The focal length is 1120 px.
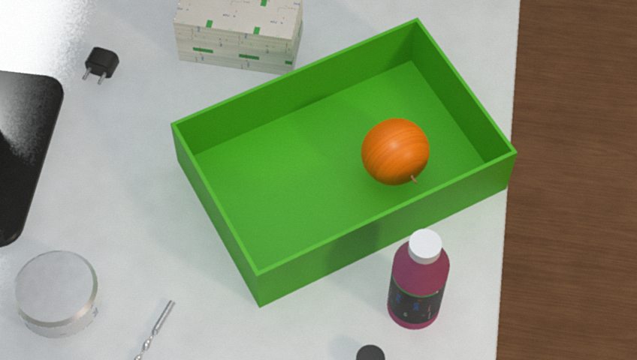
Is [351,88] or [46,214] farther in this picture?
[351,88]

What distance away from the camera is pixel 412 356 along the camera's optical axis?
3.662 feet

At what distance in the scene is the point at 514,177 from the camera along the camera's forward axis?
6.746 ft

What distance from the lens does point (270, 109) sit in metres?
1.233

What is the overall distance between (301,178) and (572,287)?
34.65 inches

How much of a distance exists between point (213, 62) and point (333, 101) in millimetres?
148

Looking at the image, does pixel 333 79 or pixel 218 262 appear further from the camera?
pixel 333 79

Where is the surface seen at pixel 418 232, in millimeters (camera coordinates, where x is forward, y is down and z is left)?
(1030, 49, -92)

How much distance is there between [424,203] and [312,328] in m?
0.169

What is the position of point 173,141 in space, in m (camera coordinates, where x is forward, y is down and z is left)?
(1.195, -0.041, 0.154)

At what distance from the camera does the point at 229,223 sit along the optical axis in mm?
1106

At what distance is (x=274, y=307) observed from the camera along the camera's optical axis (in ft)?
3.747

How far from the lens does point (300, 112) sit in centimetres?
126.0

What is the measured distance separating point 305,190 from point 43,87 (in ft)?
1.065

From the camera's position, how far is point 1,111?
1249 mm

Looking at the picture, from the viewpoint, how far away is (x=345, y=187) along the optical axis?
1211 millimetres

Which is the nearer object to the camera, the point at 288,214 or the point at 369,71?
the point at 288,214
